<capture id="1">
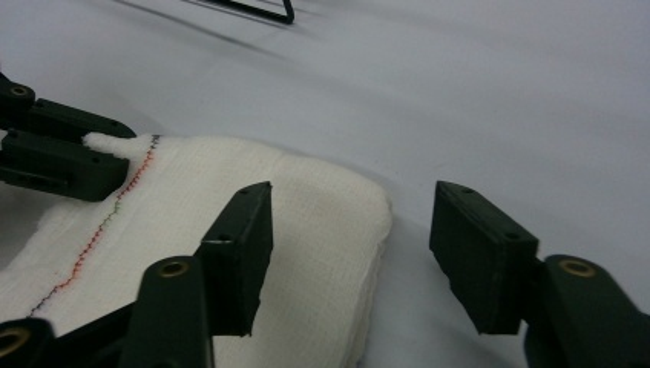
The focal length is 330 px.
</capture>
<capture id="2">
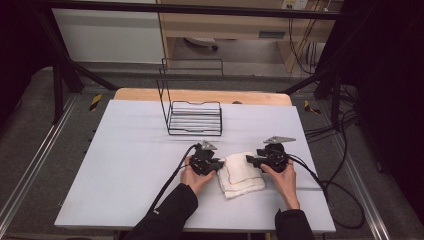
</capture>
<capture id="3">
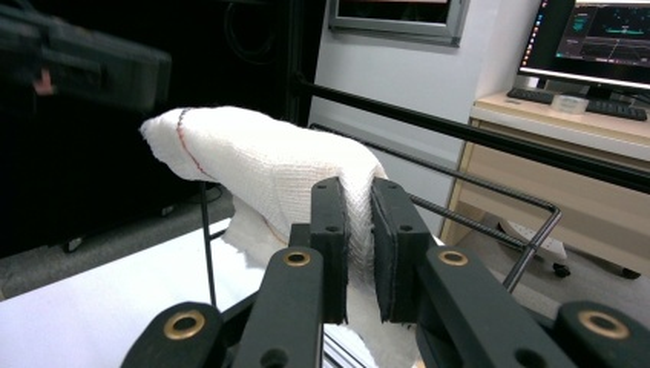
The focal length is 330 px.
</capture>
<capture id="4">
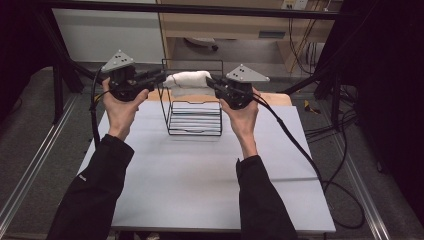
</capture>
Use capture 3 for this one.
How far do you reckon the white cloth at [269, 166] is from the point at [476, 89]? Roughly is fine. ~50 inches
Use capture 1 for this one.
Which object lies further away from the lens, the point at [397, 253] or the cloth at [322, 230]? the point at [397, 253]
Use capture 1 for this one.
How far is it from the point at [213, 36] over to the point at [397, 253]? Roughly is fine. ~7 inches
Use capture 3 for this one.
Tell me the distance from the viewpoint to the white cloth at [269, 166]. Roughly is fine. ~5 inches
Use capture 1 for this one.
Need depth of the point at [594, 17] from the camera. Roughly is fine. ~6 inches
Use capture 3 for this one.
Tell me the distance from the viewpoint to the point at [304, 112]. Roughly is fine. ~61 inches
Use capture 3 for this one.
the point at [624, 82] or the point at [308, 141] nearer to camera the point at [308, 141]
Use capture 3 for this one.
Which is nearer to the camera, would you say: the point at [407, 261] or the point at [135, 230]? the point at [407, 261]
